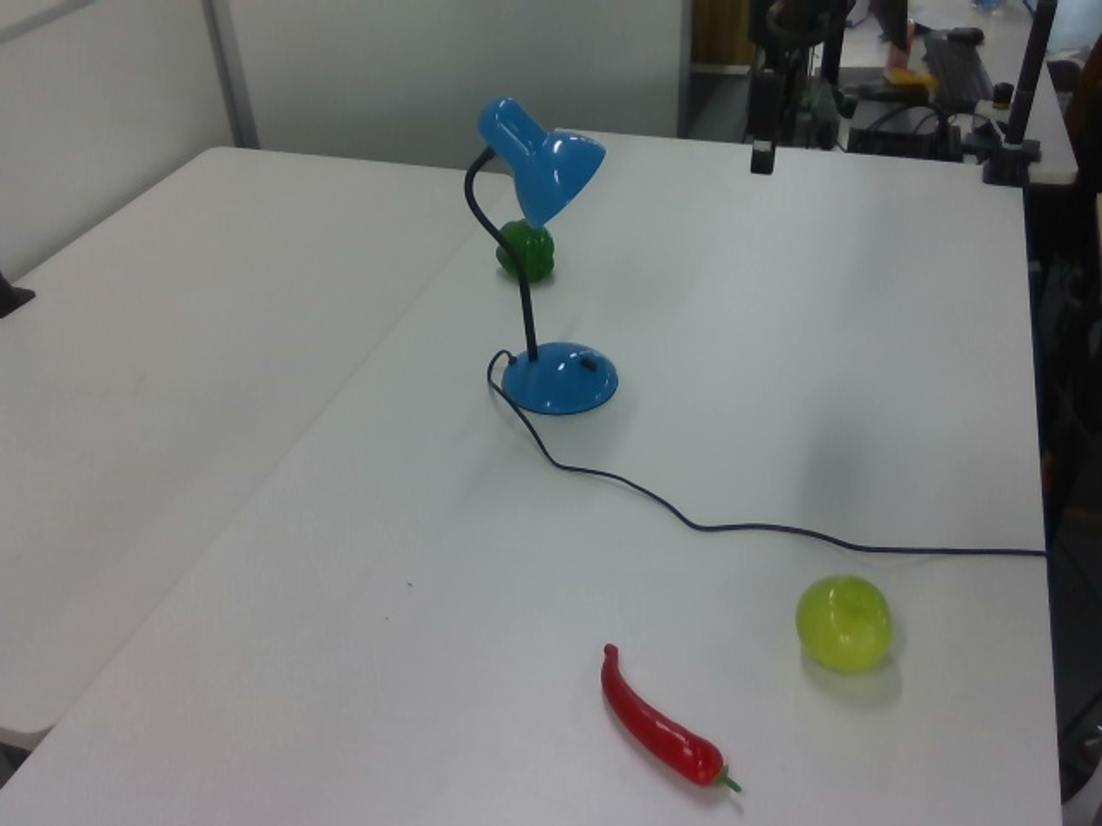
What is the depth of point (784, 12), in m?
0.943
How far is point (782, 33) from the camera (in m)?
0.952
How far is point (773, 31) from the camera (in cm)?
95.4
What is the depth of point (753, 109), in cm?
96.4
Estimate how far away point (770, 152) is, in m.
1.003
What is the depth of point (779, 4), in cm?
94.4
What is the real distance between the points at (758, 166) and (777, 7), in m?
0.142
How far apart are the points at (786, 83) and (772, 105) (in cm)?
4.0
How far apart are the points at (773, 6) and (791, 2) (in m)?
0.016
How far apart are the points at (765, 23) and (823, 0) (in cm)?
5.4
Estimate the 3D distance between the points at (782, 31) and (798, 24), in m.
0.014
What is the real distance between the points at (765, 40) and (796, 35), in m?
0.028
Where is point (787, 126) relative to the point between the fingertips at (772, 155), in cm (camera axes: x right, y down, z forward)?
2.0, -3.5, 2.2
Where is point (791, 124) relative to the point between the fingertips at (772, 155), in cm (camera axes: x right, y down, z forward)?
2.3, -3.6, 1.9
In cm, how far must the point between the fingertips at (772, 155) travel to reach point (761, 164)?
5.5
